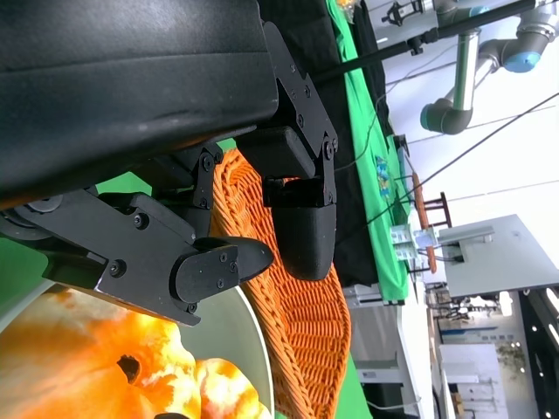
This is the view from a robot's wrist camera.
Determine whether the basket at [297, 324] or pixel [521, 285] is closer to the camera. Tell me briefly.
It's the basket at [297, 324].
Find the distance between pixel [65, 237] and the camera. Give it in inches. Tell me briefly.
Roughly 2.8 inches.
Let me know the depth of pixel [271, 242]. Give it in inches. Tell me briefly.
It's roughly 17.2 inches from the lens.
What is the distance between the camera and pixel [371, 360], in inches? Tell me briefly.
Close to 48.3 inches.
